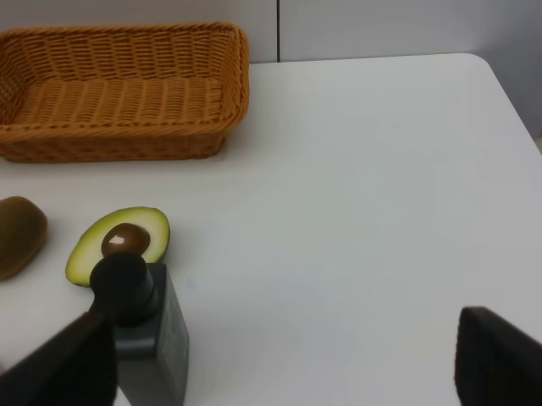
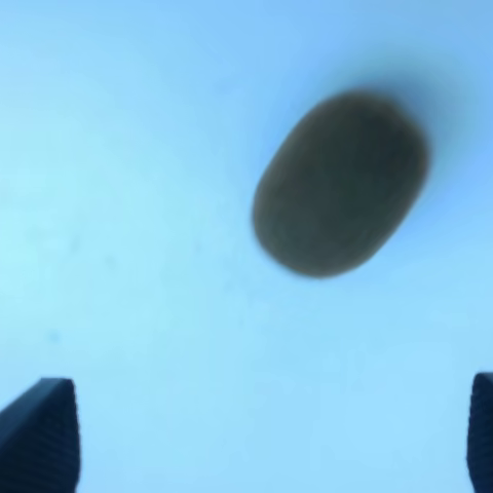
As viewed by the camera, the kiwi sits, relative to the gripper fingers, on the right.
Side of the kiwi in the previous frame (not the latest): left.
